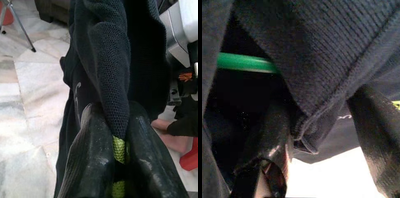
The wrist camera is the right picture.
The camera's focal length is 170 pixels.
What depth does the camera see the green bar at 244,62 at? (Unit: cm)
Maybe 6.3 cm.
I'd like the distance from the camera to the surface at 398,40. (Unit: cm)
About 6.2 cm from the camera.
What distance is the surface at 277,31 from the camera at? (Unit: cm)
Maybe 6.0 cm.
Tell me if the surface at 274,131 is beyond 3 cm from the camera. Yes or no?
yes
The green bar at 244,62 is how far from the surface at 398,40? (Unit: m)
It comes to 0.058 m.
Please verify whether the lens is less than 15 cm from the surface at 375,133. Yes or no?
yes
